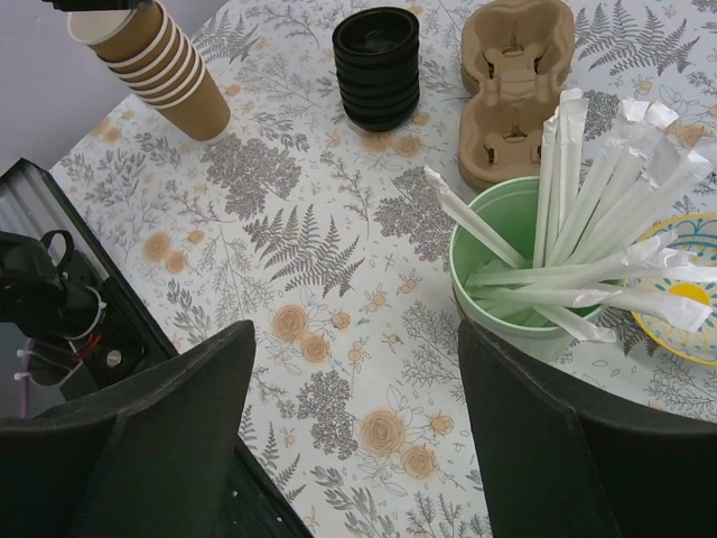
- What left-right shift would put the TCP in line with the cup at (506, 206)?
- Estimate: 10.6 cm to the right.
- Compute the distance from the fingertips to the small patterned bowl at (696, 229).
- Approximately 34.8 cm.
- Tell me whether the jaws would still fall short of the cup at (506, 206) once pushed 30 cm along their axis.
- No
